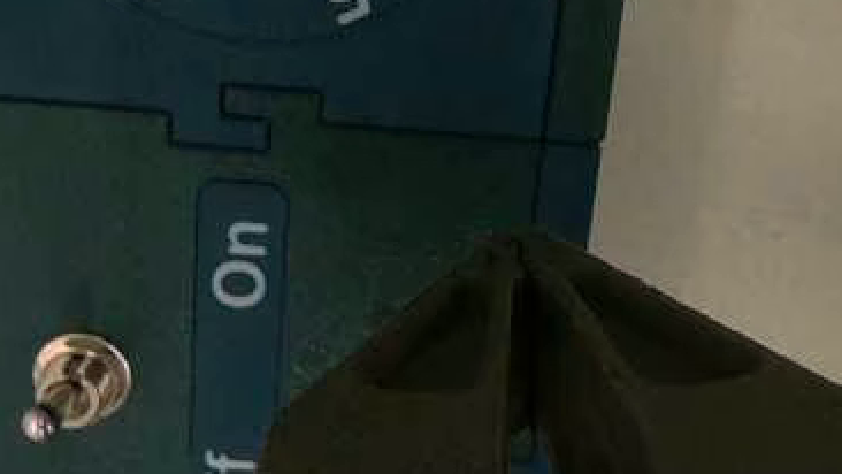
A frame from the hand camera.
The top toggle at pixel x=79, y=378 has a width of 1.7 cm.
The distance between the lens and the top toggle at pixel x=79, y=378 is 17.2 cm.
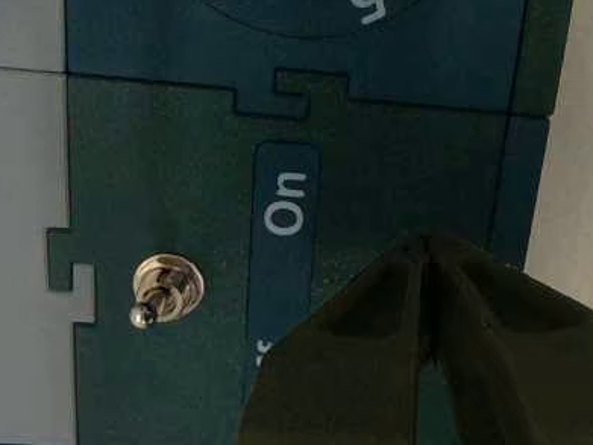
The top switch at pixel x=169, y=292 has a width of 1.7 cm.
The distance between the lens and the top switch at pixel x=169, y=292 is 15.4 cm.
